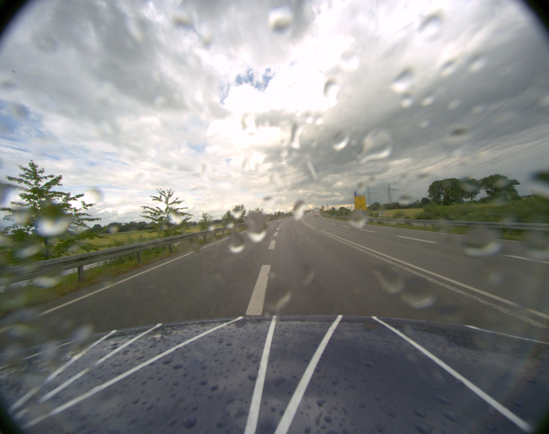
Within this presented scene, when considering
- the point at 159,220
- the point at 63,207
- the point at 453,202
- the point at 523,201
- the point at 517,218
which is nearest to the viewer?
the point at 63,207

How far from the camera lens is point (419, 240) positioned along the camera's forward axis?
1098 centimetres

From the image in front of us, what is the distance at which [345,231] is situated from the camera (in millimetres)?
17519

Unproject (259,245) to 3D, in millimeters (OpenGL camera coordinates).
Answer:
(-927, -1495, -11106)

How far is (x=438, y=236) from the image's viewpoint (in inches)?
481

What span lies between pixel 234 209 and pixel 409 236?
140ft

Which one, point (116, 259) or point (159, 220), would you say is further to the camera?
point (159, 220)

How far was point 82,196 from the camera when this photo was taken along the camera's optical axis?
991 cm

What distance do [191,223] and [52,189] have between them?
11577 mm

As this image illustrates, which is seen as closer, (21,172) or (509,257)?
(509,257)

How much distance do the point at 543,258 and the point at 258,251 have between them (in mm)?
10087

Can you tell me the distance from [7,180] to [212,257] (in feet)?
29.8

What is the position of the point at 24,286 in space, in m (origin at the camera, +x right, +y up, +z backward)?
(-4.88, -1.31, -3.75)

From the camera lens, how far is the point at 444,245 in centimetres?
917

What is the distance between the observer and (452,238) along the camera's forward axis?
11315 mm

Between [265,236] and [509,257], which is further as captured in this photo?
[265,236]

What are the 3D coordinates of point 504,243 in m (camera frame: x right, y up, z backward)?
(11.03, -1.16, -9.29)

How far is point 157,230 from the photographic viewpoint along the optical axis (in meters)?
18.8

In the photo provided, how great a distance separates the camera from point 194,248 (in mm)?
10435

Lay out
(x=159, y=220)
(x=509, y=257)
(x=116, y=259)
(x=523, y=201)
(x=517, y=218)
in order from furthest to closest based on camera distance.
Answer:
(x=159, y=220)
(x=517, y=218)
(x=523, y=201)
(x=509, y=257)
(x=116, y=259)

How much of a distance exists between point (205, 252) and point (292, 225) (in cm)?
2007

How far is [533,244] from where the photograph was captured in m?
8.65

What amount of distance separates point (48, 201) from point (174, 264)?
7.24 metres
